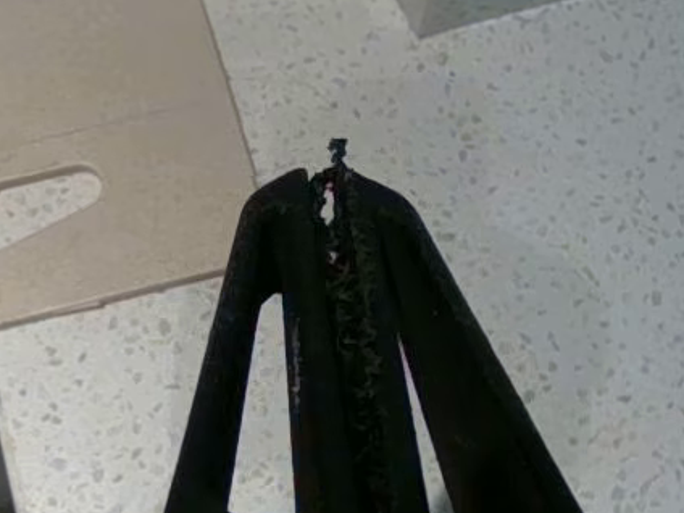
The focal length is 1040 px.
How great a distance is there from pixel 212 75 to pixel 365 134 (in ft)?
0.18

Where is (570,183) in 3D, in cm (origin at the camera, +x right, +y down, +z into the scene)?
(7.1, -2.3, 34.4)

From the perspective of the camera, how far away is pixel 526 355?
12.47 inches

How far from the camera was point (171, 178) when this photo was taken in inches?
12.78

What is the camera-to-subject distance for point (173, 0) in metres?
0.35

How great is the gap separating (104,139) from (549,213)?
143 millimetres

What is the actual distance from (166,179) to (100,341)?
2.19 inches

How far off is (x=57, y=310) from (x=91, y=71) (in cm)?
8.5

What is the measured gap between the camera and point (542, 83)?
35.9 centimetres

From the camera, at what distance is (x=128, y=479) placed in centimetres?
28.6

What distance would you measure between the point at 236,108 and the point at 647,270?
0.14 metres

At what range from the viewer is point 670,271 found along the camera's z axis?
335 mm

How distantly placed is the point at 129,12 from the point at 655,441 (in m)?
0.22

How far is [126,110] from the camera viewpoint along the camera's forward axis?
1.093 ft

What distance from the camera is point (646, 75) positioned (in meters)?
0.36

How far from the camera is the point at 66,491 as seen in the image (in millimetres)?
283

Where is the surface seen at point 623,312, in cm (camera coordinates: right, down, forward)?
(8.3, 1.7, 32.7)

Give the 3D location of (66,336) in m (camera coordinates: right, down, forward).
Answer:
(-0.084, 0.024, 0.304)
